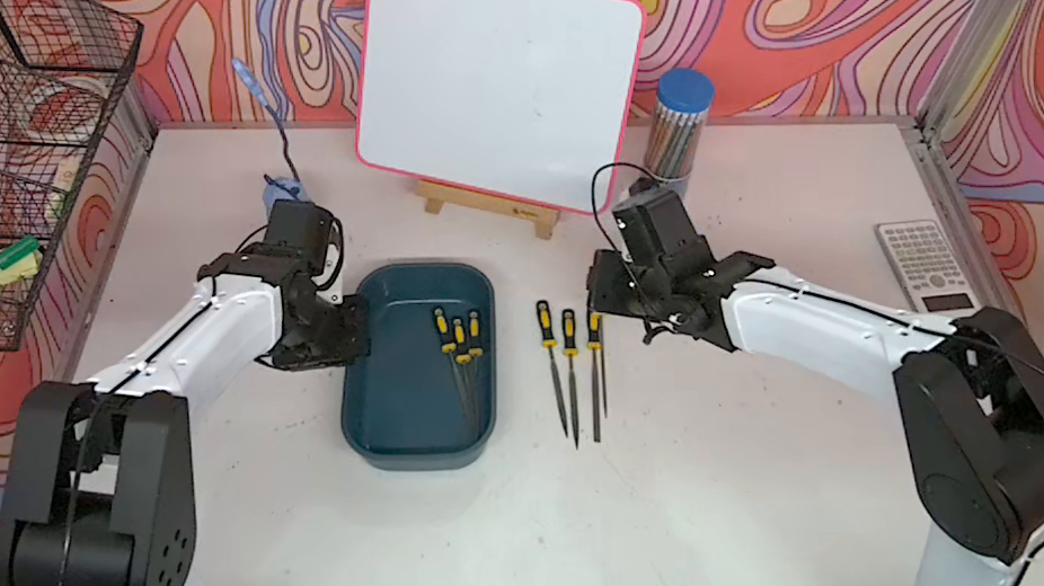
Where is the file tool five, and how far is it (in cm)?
(472, 318), 100.1 cm
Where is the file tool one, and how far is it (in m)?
(550, 342), 0.990 m
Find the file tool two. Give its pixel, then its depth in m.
(569, 326), 0.998 m
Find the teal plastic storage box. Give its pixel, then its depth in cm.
(407, 404), 92.2 cm
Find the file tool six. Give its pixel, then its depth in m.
(449, 346), 0.982 m
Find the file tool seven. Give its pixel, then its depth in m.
(459, 331), 0.986 m
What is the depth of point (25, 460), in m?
0.466
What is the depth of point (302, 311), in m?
0.704
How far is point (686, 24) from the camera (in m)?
1.144
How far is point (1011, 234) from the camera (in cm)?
108.6
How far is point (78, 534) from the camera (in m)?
0.461
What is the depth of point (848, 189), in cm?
114.3
